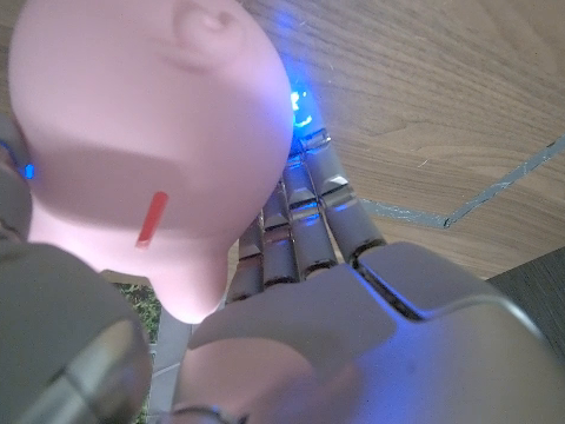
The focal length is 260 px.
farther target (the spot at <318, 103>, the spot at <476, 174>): The spot at <476, 174>.
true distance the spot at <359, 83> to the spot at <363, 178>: 73 mm.
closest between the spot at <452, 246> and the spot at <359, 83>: The spot at <359, 83>.
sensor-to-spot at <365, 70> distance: 155 mm.
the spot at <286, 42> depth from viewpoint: 140 mm.
